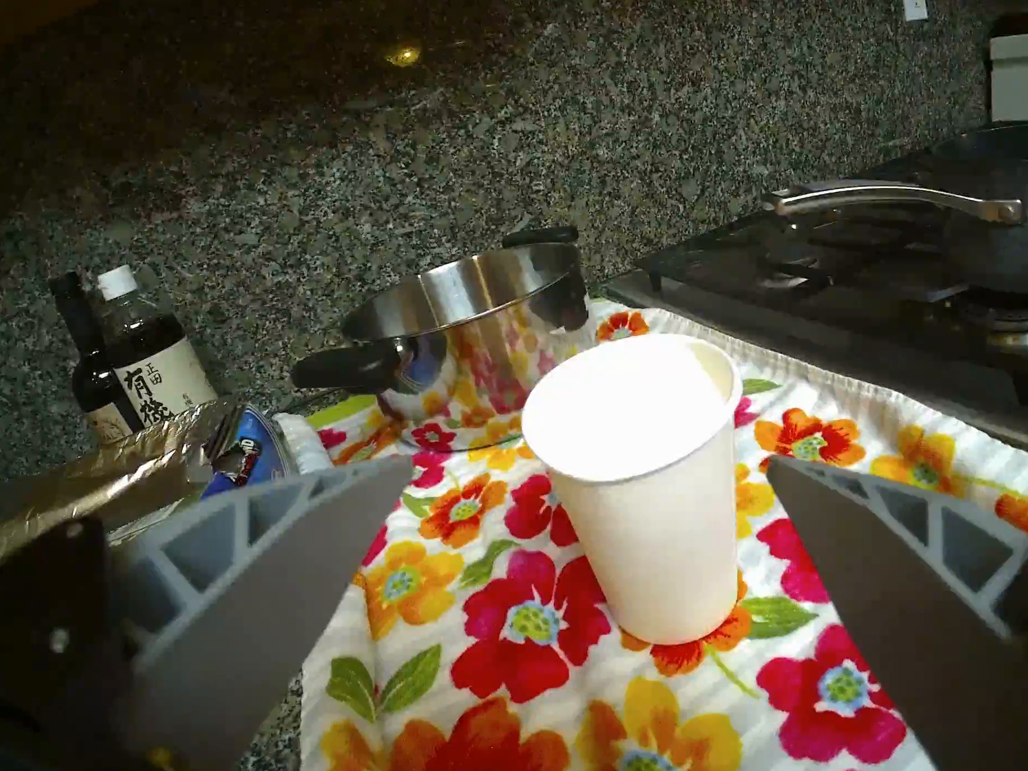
Q1. Suppose someone pokes the stove @ column 850, row 292 so it slides right in the picture; does it go away from the centre or toward the centre of the frame?
A1. away from the centre

Q2. In image terms, which way, right or left, should the gripper shift to go from the cup @ column 630, row 425 over to the stove @ column 850, row 292?
A2. right

